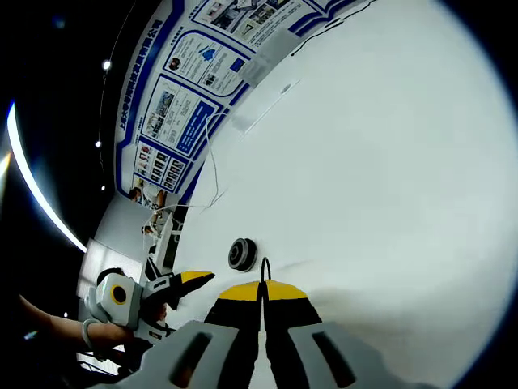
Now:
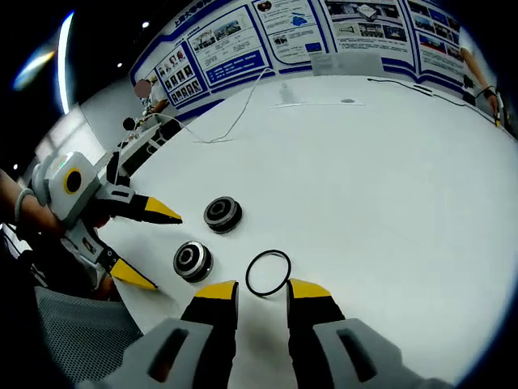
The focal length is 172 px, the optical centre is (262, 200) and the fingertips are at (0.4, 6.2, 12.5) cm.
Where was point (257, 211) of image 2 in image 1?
[267, 237]
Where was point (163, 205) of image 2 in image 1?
[195, 271]
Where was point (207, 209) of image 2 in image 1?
[229, 258]
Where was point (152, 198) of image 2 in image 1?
[184, 272]
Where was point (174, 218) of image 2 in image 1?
[207, 275]
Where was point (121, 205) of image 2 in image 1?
[164, 291]
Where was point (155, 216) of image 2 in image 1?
[193, 283]
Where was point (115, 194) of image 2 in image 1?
[156, 287]
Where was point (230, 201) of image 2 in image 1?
[240, 241]
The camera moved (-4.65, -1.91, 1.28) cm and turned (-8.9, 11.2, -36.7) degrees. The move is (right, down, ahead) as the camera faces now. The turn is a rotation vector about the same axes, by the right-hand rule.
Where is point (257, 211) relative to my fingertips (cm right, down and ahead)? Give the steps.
In image 1: (267, 237)
Lens distortion: small
Corrected for the turn = (267, 237) rotated by (8.9, -11.2, 36.7) degrees = (220, 197)
Shift in x = 220 - 257 = -37 px
Pixels from centre = 220 - 262 = -42 px
Depth = (focal length * move right - pixels from centre * move ahead) / shift = (172 * (-4.65) - (-42) * 1.28) / (-37) = (-799.8 - (-53.76)) / (-37) = -746.04 / (-37) = 20.2 cm
Right of the camera = (x - centre x) * depth / focal length = (257 - 262) * 20.2 / 172 = -0.6 cm
Down from the camera = (y - centre y) * depth / focal length = (211 - 200) * 20.2 / 172 = 1.3 cm
Offset = (right, down, depth) - fingertips = (-0.6, 1.3, 20.2) - (0.4, 6.2, 12.5) = (-1.0, -4.9, 7.7) cm
Between the fingers? no
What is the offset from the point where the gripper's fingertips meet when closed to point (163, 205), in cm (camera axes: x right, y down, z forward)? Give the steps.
In image 1: (195, 271)
Lens distortion: too large to triangulate
Depth ≈ 17.6 cm
Right of the camera ≈ -11.4 cm
Down from the camera ≈ 0.6 cm
Offset = (right, down, depth) - fingertips = (-11.4, 0.6, 17.6) - (0.4, 6.2, 12.5) = (-11.8, -5.6, 5.1) cm
Between the fingers? no
